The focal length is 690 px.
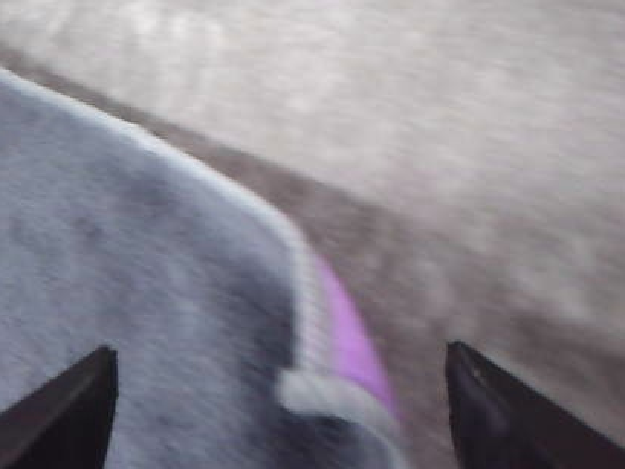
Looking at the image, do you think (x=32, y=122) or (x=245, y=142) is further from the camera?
(x=32, y=122)

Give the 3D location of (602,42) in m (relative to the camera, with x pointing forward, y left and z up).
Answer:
(0.138, -0.057, 0.038)

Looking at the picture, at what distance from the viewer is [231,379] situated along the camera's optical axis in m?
0.162

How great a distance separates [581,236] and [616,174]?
1.3 cm

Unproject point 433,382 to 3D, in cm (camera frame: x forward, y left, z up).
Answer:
(14.0, -2.4, -2.9)

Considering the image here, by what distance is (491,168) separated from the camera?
14.3cm

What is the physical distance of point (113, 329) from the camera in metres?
0.185

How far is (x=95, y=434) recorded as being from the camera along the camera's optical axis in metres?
0.111

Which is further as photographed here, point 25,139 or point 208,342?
point 25,139

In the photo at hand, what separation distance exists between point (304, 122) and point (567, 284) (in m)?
0.072

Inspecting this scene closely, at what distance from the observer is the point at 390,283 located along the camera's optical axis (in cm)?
14.9

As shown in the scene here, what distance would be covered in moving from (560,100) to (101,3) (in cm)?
15.1

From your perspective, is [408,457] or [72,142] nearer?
[408,457]

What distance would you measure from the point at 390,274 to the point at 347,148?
0.032 m

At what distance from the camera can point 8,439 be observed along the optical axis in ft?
0.295

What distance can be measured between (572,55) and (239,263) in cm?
8.7

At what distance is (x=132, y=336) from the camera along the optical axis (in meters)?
0.181

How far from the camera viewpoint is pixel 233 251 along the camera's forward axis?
17.0cm

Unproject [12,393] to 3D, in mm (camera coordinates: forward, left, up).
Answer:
(199, 86, -46)

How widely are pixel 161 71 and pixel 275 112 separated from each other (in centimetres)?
4.6

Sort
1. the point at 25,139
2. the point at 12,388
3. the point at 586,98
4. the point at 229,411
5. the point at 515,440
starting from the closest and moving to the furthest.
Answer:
the point at 515,440
the point at 586,98
the point at 229,411
the point at 12,388
the point at 25,139

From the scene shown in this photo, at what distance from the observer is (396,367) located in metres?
0.144

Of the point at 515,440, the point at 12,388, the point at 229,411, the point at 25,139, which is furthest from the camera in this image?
the point at 25,139
